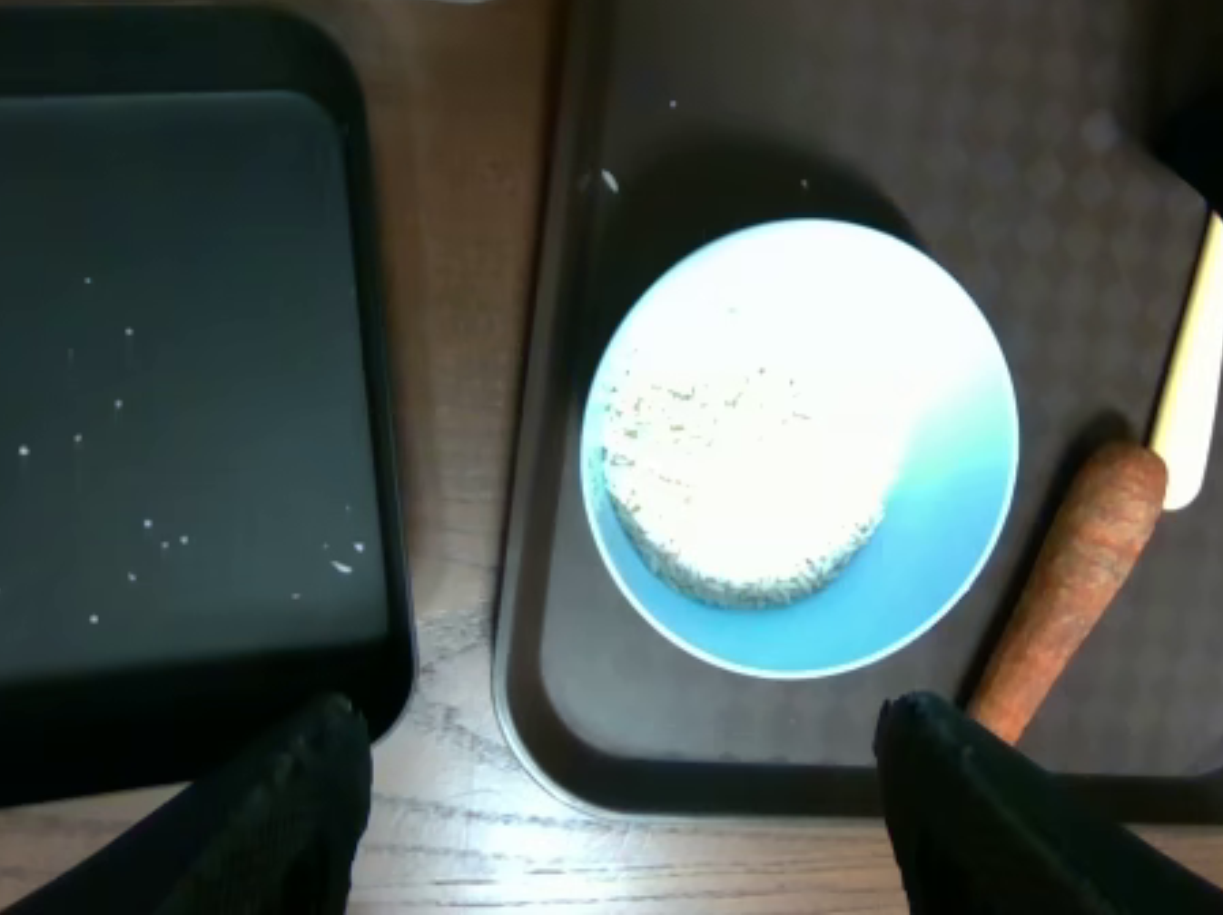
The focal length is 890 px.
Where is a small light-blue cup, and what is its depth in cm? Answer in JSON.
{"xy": [799, 447], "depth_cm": 26.7}
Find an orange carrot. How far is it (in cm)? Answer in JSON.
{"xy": [1069, 589], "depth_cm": 27.4}
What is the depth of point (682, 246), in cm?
26.7
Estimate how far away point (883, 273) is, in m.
0.24
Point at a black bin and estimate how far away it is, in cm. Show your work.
Location: (12, 344)
Edge pixels: (70, 9), (76, 793)
Size in pixels = sqrt((76 - 70)^2 + (793 - 9)^2) = 784 px
True size ≈ 21.6 cm
Depth = focal length * true size / size in pixels = 890 * 21.6 / 784 = 24.5 cm
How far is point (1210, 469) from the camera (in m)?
0.30
